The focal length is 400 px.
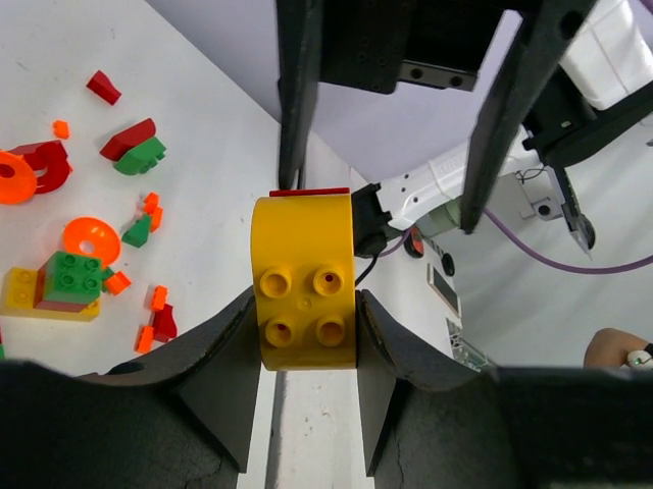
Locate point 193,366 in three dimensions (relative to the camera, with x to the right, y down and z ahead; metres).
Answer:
(-0.025, 0.023, 0.076)

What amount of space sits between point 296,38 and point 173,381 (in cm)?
12.9

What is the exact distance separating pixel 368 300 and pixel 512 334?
1657 mm

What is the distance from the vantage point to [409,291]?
2.863 feet

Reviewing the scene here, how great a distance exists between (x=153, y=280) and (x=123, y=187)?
106mm

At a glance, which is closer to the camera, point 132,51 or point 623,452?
point 623,452

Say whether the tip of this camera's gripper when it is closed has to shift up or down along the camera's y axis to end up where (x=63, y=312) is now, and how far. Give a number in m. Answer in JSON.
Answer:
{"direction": "down", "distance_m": 0.033}

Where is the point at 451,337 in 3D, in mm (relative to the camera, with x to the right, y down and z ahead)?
(300, 215, 945)

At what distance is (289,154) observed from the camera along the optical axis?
0.509 ft

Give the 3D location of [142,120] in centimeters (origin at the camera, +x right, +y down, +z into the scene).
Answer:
(-22.1, -15.3, 47.9)

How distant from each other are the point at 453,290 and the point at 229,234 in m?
0.74

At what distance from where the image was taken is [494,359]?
1.72 m

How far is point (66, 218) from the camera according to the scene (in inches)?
14.09

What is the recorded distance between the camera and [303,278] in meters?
0.12

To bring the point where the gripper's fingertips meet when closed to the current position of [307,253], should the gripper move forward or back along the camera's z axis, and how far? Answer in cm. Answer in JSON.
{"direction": "back", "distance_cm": 2.8}

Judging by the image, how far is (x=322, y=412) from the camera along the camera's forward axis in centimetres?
50.0

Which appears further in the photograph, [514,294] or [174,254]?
[514,294]

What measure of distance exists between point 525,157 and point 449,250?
78.0 centimetres

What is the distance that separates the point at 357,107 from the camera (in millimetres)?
762

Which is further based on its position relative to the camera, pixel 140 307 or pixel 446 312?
pixel 446 312

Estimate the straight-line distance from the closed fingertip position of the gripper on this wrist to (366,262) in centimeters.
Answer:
59.3

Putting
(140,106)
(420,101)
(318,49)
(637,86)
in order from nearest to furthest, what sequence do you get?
(318,49), (637,86), (140,106), (420,101)

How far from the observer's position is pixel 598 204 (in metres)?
1.10

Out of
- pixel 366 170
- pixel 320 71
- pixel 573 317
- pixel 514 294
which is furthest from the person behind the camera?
pixel 573 317

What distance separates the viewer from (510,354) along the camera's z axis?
66.55 inches

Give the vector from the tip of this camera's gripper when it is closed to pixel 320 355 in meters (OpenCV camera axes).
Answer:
(0.005, 0.017, -0.021)
